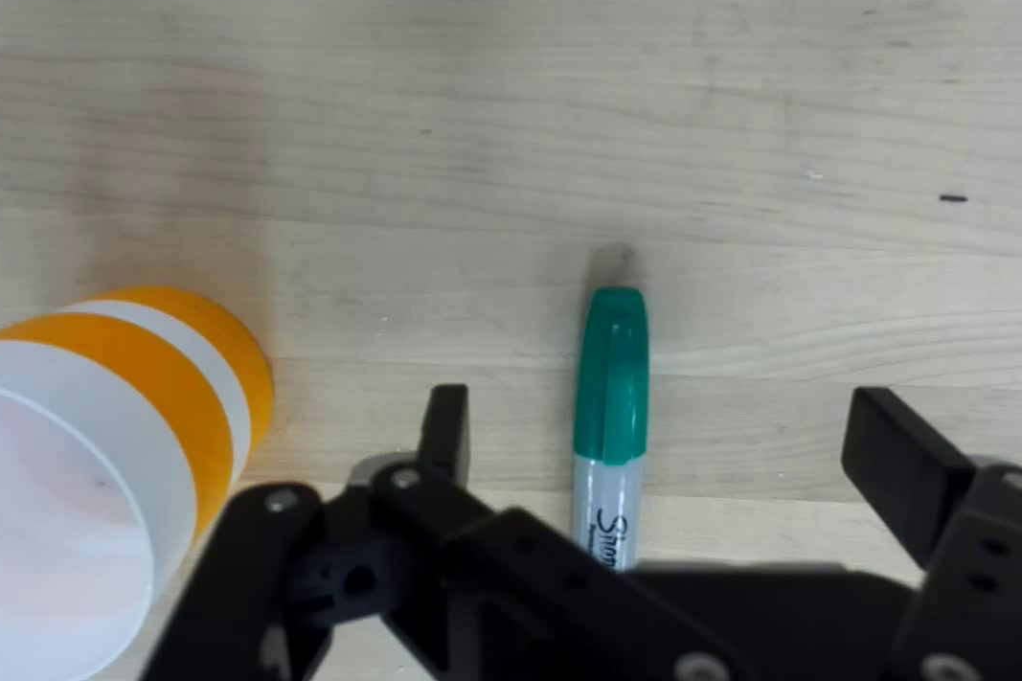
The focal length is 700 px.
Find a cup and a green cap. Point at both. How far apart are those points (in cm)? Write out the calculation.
Cup: pixel (91, 416), depth ≈ 13.8 cm
Green cap: pixel (611, 395), depth ≈ 20.7 cm
Difference across the image ≈ 11.0 cm
Depth difference = 20.7 − 13.8 = 6.9 cm
Total distance = √(difference across the image² + depth difference²) = √(11.0² + 6.9²) = 13.0 cm
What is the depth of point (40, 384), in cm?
13.6
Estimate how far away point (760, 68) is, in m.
0.194
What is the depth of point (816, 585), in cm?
9.3
